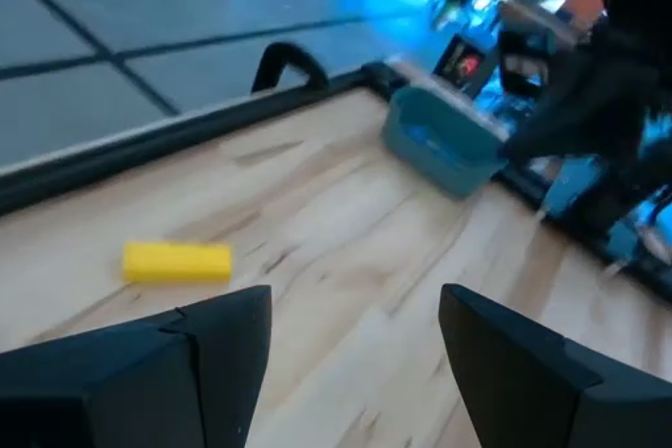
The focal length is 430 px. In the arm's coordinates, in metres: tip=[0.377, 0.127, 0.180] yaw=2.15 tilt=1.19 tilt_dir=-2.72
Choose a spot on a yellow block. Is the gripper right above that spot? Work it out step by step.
Yellow block: pixel (157, 261)
Where the gripper would land: below the image
Offset right in the image ~ -0.067 m
Offset up in the image ~ 0.135 m
Image right, in the arm's axes = (cos(yaw), sin(yaw)) = (cos(2.15), sin(2.15)) = (-0.547, 0.837)
Image up, in the arm's axes = (-sin(yaw), cos(yaw)) = (-0.837, -0.547)
Move = offset right * image right + offset up * image up = -0.067 * (-0.547, 0.837) + 0.135 * (-0.837, -0.547) = (-0.076, -0.130) m
Goal = tip + move = (0.377, 0.127) + (-0.076, -0.130) = (0.301, -0.003) m
Distance to move = sqrt((-0.076)**2 + (-0.130)**2) = 0.151 m
Lined up (within 0.02 m)? 0.151 >= 0.02, so no
